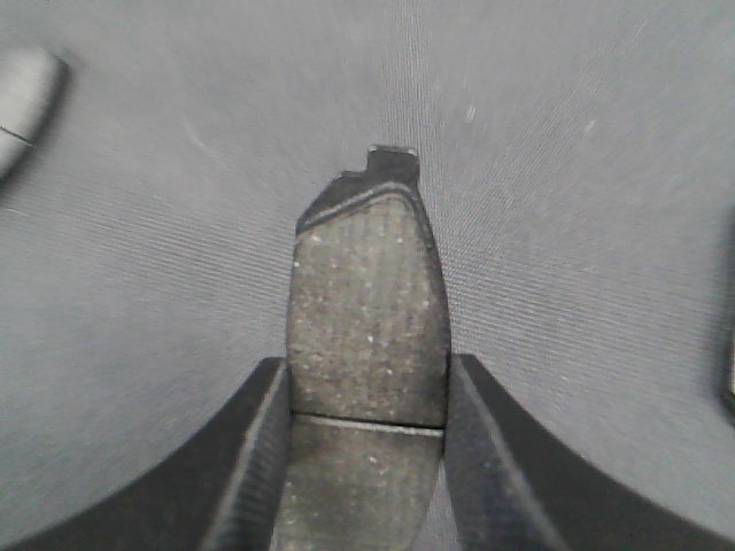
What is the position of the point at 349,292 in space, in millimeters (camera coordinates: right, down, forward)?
(-4, 7, 113)

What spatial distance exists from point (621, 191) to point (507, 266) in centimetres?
6.1

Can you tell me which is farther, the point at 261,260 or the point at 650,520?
the point at 261,260

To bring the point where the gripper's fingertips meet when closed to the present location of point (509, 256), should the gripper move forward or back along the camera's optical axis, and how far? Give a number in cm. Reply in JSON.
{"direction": "forward", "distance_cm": 13.3}

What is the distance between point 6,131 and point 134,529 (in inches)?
11.31

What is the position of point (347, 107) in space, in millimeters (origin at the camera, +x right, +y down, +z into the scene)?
(-11, -74, 277)

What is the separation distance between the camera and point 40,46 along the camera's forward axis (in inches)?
11.97

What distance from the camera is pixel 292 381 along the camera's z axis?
0.12 m

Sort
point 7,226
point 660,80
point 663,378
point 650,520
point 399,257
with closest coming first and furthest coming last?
point 650,520
point 399,257
point 663,378
point 660,80
point 7,226

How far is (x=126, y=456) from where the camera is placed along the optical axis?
258 millimetres

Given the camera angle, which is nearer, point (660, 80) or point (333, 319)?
point (333, 319)

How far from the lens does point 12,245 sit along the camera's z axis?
284 mm

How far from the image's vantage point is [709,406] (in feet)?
0.77

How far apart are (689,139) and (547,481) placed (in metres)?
0.23

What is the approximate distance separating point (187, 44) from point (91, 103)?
0.06 m

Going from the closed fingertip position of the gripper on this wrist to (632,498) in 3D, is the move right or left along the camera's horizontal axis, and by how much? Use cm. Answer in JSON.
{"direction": "right", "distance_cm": 3.3}

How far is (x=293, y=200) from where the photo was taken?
271 millimetres

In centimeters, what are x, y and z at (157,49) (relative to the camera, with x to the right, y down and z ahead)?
(-10.9, -10.8, 29.5)

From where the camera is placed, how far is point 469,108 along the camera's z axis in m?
0.27

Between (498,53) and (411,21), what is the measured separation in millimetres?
46

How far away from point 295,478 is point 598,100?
22.1cm

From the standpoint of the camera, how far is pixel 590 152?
25.9 centimetres

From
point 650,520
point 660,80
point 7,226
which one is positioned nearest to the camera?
point 650,520

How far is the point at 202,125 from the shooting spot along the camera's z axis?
28.4 cm

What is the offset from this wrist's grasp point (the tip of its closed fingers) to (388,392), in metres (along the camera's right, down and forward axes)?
(0.004, -0.003, -0.003)

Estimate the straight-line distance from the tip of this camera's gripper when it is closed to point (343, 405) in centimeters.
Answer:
0.6

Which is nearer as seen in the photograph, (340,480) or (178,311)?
(340,480)
